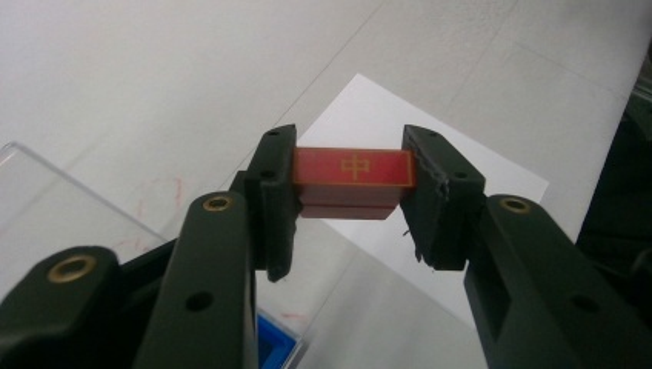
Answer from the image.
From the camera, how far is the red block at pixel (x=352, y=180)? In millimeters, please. around 98mm
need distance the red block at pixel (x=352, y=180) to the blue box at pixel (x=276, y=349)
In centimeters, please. around 10.7cm
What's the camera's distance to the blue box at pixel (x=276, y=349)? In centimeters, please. around 16.0cm
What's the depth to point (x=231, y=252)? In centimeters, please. around 6.3cm
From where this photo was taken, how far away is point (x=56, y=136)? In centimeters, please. around 21.8cm
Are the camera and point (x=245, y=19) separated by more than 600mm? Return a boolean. false
